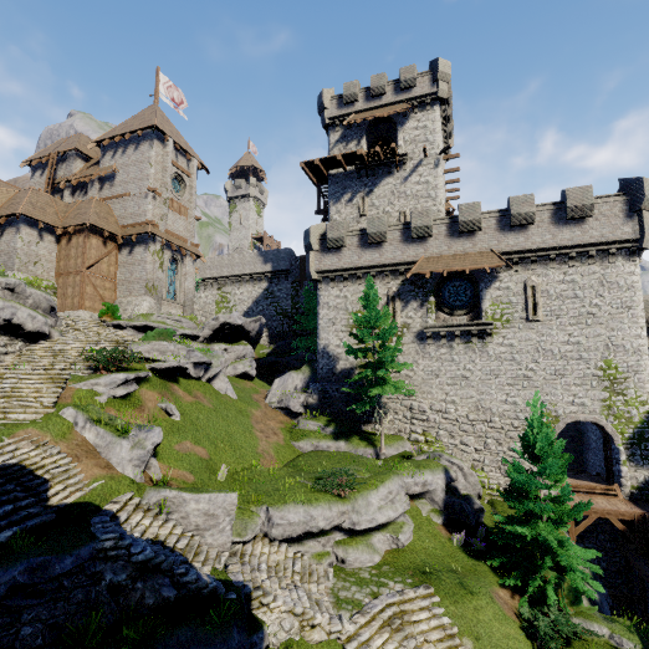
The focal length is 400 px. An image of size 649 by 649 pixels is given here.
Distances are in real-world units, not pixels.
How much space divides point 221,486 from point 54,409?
279 inches

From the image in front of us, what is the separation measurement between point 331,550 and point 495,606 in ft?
20.2

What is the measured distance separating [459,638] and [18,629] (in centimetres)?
1251

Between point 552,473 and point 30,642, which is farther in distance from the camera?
point 552,473

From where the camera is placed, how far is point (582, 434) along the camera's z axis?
29405 mm

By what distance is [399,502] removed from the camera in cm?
1769

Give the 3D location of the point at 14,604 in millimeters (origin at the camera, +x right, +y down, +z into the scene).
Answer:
(-6446, 5823, 7955)

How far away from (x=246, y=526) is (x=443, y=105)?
35869 millimetres

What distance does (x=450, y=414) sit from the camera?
25021mm

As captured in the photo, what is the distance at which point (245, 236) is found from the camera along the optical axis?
75.2 m

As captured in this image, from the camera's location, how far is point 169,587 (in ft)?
32.0

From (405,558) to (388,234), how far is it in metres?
19.8

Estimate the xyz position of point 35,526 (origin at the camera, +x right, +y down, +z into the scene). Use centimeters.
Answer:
(-721, 504, 960)

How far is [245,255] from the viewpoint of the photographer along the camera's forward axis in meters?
47.1

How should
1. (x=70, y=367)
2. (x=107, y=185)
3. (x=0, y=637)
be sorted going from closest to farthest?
(x=0, y=637)
(x=70, y=367)
(x=107, y=185)

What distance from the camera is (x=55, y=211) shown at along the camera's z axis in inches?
1211

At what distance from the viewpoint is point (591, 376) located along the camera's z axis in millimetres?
23292

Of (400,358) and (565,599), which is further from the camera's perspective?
(400,358)

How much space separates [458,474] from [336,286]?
14.8 meters

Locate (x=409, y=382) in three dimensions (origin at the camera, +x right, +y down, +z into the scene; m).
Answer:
(5.63, 3.84, 26.53)

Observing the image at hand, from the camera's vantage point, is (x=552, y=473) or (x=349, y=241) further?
(x=349, y=241)

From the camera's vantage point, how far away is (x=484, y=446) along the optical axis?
24.1 meters

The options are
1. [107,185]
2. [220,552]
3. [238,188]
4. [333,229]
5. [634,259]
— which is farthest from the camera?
[238,188]
